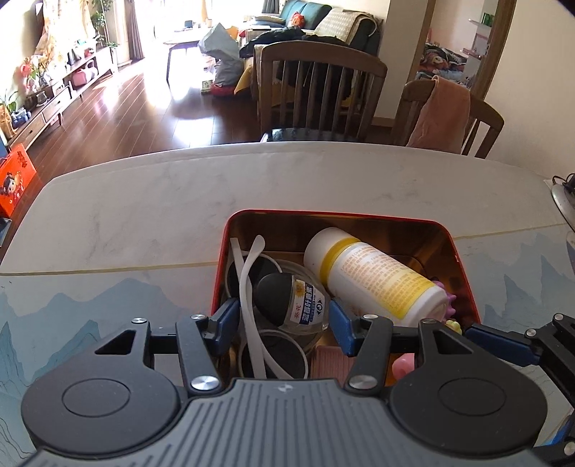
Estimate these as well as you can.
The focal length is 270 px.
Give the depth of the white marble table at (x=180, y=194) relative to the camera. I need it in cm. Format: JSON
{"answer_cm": 28.2}
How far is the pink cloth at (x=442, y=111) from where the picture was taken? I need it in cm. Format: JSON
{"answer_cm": 67.5}
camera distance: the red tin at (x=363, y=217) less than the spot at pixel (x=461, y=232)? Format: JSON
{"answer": true}
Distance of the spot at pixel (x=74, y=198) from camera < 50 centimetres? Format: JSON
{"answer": true}
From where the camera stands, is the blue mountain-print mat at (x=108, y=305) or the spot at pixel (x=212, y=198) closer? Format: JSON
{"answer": "blue mountain-print mat at (x=108, y=305)"}
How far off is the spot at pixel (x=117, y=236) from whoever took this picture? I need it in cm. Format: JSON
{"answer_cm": 24.1}
